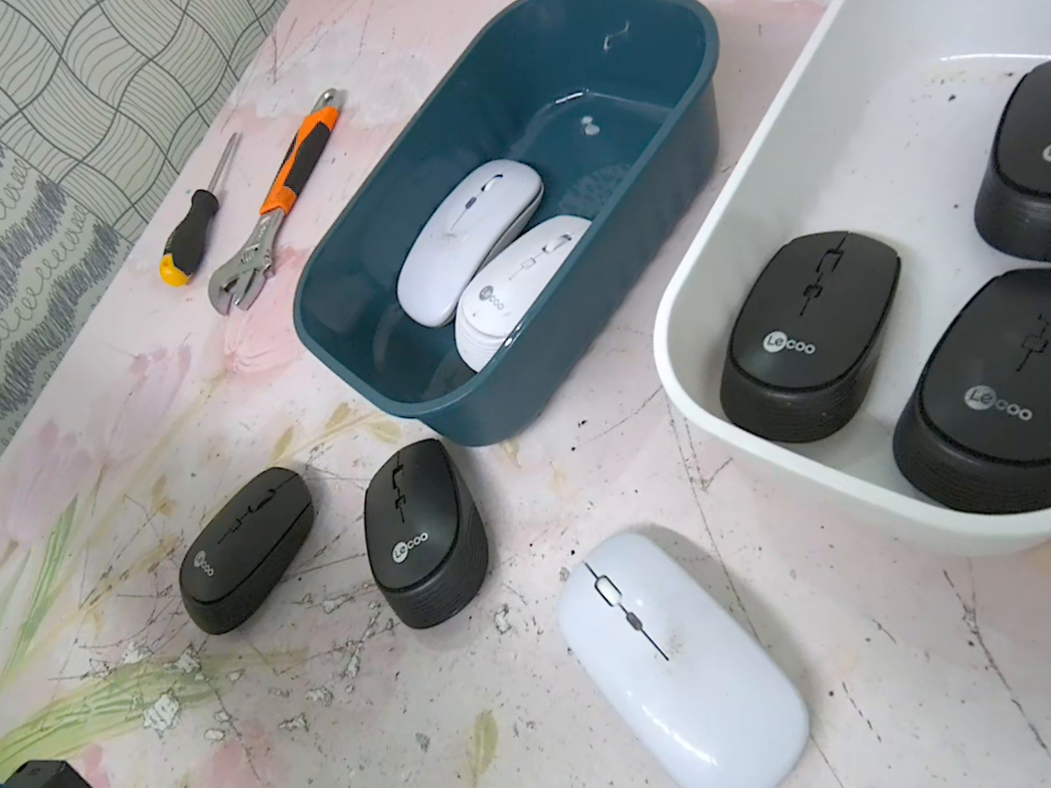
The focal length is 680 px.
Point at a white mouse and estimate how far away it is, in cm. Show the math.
Position in the image: (705, 697)
Endpoints: (625, 720), (737, 623)
Size in pixels = √((737 - 625)² + (720 - 623)²) = 148 px
True size ≈ 5.5 cm
Distance = focal length · true size / size in pixels = 680 · 5.5 / 148 = 25.3 cm
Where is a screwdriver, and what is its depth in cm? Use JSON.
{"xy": [188, 236], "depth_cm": 56.1}
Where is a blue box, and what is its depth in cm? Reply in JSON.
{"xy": [577, 89], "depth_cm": 43.1}
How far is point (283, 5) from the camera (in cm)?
73.9
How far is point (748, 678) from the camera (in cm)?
24.8
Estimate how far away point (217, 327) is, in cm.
52.7
